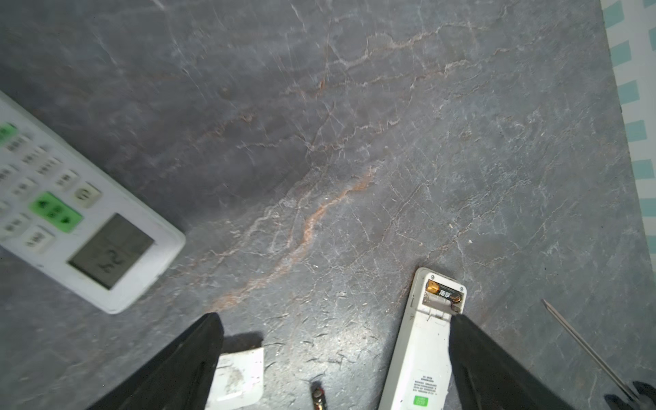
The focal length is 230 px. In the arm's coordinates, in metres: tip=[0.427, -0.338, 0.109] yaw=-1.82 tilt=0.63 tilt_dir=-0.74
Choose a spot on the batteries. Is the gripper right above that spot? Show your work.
Batteries: pixel (444, 292)
Where the gripper would land: (291, 275)
Offset right in the image ≈ 0.142 m
Offset up in the image ≈ -0.024 m
Image right, in the arm's axes = (cos(yaw), sin(yaw)) = (cos(-1.82), sin(-1.82)) = (-0.247, -0.969)
Image up, in the arm's axes = (-sin(yaw), cos(yaw)) = (0.969, -0.247)
Move = offset right × image right + offset up × image up = 0.142 × (-0.247, -0.969) + (-0.024) × (0.969, -0.247) = (-0.058, -0.132) m
Goal = tip + move = (0.427, -0.338) + (-0.058, -0.132) = (0.369, -0.470) m
Length of the move = √((-0.058)² + (-0.132)²) = 0.144 m
Lined up (within 0.02 m)? 0.144 ≥ 0.02, so no
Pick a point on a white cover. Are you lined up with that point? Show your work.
White cover: pixel (240, 375)
Where the gripper would land: (291, 275)
Offset right in the image ≈ -0.036 m
Offset up in the image ≈ -0.060 m
Image right, in the arm's axes = (cos(yaw), sin(yaw)) = (cos(-1.82), sin(-1.82)) = (-0.247, -0.969)
Image up, in the arm's axes = (-sin(yaw), cos(yaw)) = (0.969, -0.247)
Move = offset right × image right + offset up × image up = -0.036 × (-0.247, -0.969) + (-0.060) × (0.969, -0.247) = (-0.049, 0.050) m
Goal = tip + move = (0.427, -0.338) + (-0.049, 0.050) = (0.378, -0.288) m
Length of the move = √((-0.049)² + 0.050²) = 0.070 m
Lined up (within 0.02 m)? 0.070 ≥ 0.02, so no
